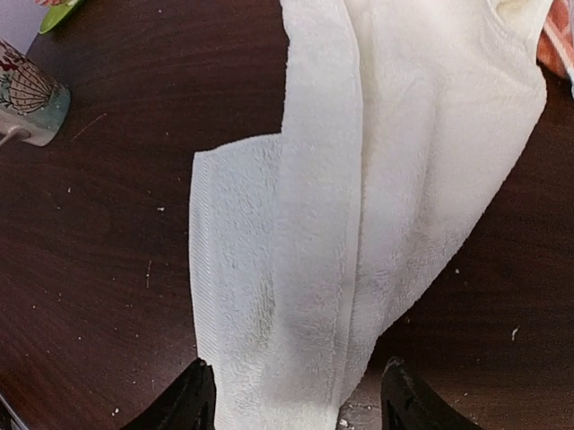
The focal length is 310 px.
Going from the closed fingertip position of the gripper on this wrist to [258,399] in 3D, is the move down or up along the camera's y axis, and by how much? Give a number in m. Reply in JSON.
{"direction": "down", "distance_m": 0.046}

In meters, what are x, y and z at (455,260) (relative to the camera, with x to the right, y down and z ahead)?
(0.083, 0.024, 0.137)

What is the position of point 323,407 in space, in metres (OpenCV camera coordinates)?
(0.016, 0.096, 0.129)

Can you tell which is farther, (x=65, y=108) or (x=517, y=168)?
(x=65, y=108)

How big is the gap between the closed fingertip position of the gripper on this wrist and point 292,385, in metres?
0.054

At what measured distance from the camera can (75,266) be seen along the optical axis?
0.672 feet

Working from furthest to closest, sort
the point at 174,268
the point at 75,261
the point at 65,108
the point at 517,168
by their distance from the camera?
the point at 65,108 > the point at 75,261 > the point at 174,268 > the point at 517,168

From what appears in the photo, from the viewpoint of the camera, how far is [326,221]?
0.143 m

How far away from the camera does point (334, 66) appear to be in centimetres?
15.8

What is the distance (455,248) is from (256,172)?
0.115 m

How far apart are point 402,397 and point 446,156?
0.116m

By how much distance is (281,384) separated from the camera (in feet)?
0.455

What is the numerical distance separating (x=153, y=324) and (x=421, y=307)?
160 mm

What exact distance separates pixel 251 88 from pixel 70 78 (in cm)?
26.3

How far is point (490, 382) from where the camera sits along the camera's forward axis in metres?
0.118

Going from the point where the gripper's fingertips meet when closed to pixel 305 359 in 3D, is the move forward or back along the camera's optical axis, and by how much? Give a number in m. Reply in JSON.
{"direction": "forward", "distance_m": 0.045}

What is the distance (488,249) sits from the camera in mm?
133

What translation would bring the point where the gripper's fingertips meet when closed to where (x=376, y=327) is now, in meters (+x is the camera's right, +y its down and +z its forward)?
(0.038, -0.001, 0.040)

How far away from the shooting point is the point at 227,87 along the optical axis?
195 mm

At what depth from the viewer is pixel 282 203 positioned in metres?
0.155

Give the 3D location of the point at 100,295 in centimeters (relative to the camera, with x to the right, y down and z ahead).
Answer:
(-14.4, 6.2, 19.2)

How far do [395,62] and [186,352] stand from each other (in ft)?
0.683

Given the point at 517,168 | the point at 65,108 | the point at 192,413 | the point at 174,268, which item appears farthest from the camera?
the point at 65,108

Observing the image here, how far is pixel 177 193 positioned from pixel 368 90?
13.2 cm

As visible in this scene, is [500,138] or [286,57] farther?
[286,57]

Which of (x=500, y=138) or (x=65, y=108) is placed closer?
(x=500, y=138)

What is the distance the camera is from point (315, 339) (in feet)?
0.449
